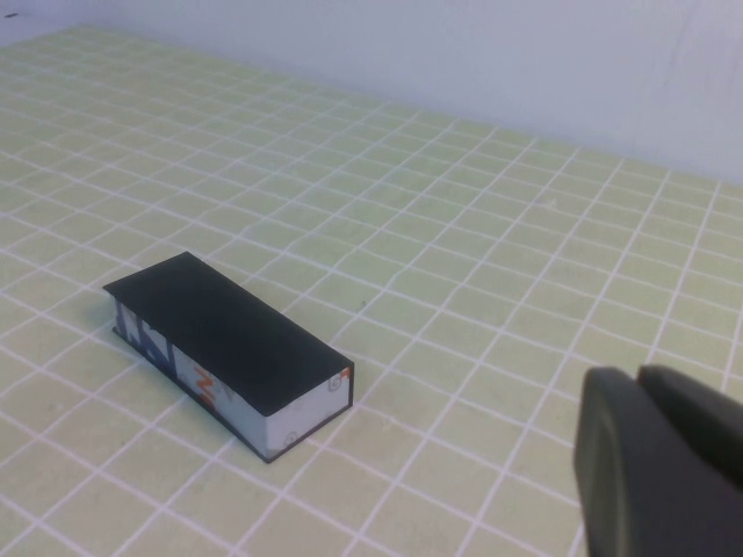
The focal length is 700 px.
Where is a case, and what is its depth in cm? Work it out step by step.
Pixel: (215, 331)
Opposite edges: (188, 392), (265, 302)
Apparent span = √((265 − 188)² + (392 − 302)²) = 118 px
Physical span ≈ 7.6 cm
Depth = focal length × physical span ÷ apparent span = 700 × 7.6 ÷ 118 = 45.1 cm
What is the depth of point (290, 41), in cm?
94.6
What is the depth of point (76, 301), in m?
0.547
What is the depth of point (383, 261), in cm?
60.6
